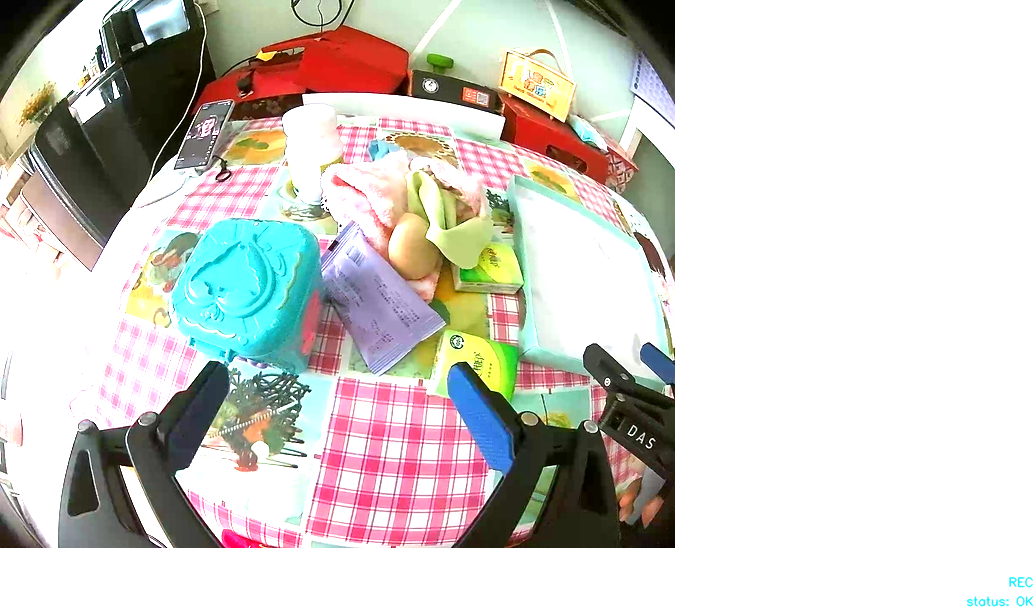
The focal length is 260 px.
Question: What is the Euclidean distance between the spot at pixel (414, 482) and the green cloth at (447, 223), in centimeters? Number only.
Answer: 18.5

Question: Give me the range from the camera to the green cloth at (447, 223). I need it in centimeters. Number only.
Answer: 17.3

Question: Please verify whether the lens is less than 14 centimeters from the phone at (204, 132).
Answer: no

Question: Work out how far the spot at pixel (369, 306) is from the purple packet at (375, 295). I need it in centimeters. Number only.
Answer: 1.0

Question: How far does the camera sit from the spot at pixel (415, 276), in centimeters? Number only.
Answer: 19.2

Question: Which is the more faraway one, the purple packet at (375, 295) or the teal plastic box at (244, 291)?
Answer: purple packet

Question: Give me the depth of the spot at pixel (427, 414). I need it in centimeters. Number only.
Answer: 16.1

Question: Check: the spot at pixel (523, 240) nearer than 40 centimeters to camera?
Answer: yes

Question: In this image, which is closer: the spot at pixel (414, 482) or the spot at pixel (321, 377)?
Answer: spot at pixel (414, 482)

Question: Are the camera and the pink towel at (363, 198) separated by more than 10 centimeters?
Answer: yes

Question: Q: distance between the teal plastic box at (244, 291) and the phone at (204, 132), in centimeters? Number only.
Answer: 39.2

